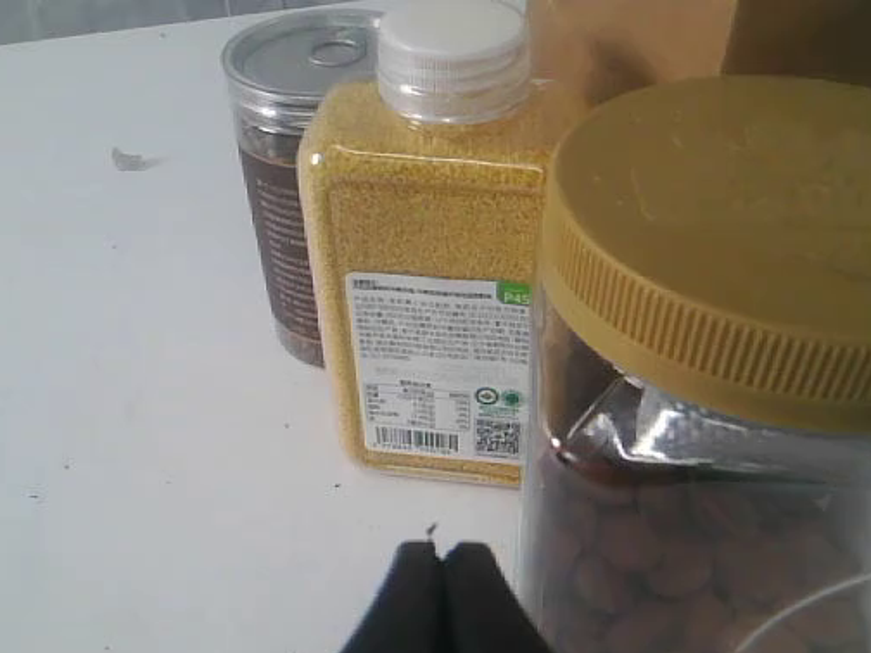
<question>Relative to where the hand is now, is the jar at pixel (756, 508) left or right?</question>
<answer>Right</answer>
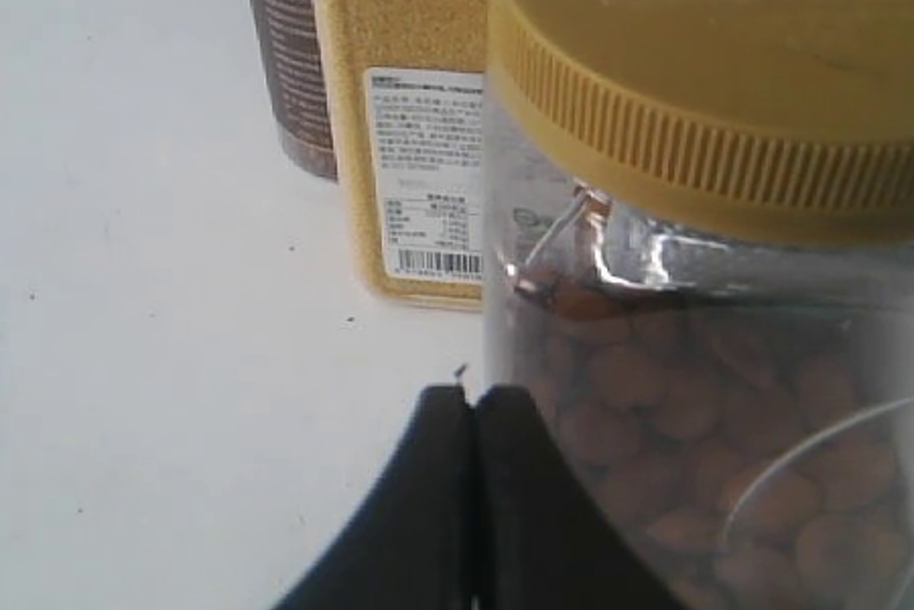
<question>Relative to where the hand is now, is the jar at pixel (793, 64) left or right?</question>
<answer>Right</answer>
